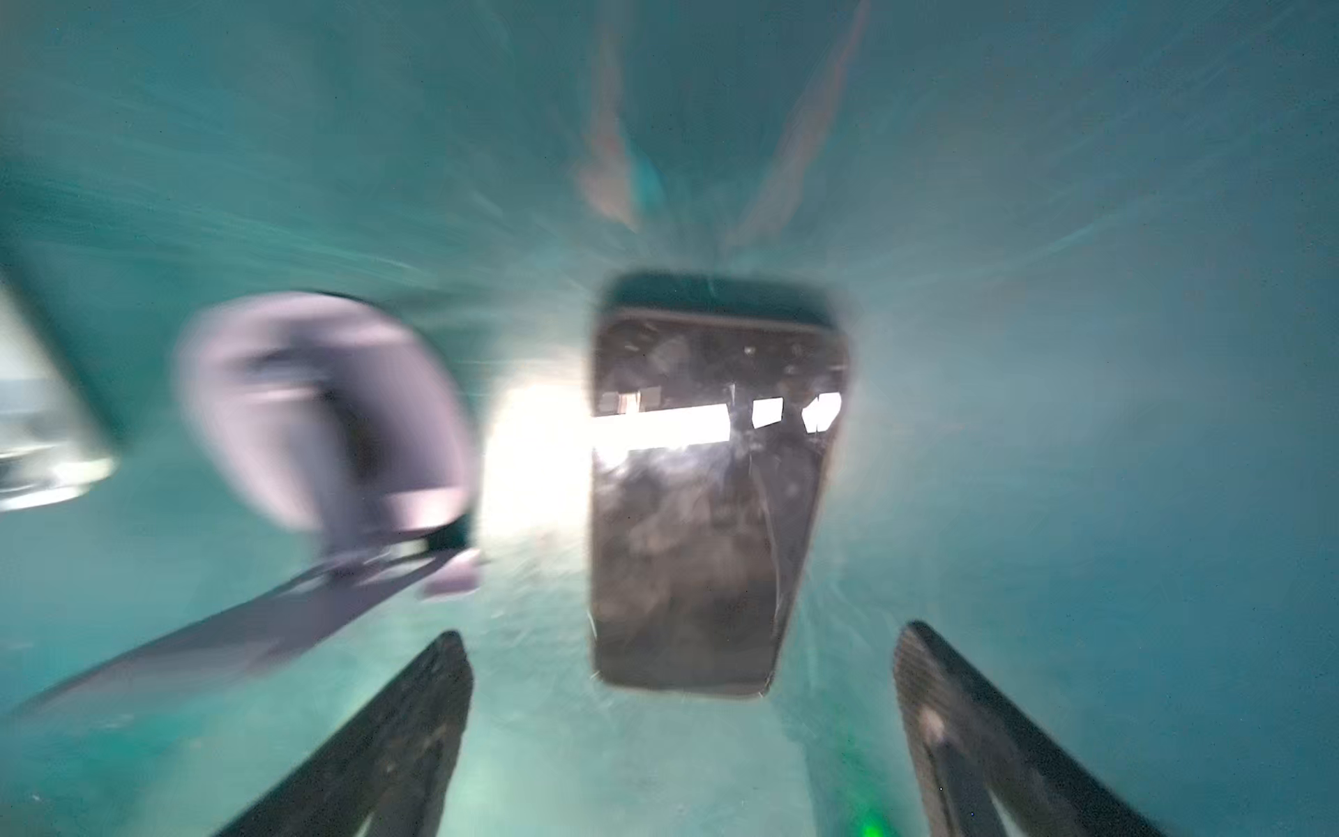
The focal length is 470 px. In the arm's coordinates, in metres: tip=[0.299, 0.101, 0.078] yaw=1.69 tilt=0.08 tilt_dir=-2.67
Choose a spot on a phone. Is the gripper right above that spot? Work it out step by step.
Phone: pixel (709, 507)
Spot straight below the gripper: (674, 501)
Error right in the image ~ 0.011 m
Error up in the image ~ -0.002 m
Image right, in the arm's axes = (cos(yaw), sin(yaw)) = (cos(1.69), sin(1.69)) = (-0.119, 0.993)
Image up, in the arm's axes = (-sin(yaw), cos(yaw)) = (-0.993, -0.119)
Move = error right * image right + error up * image up = 0.011 * (-0.119, 0.993) + (-0.002) * (-0.993, -0.119) = (0.001, 0.011) m
Target = tip + move = (0.299, 0.101) + (0.001, 0.011) = (0.300, 0.112) m
Length of the move = sqrt(0.001**2 + 0.011**2) = 0.011 m
Lined up (within 0.02 m)? 0.011 < 0.02, so yes
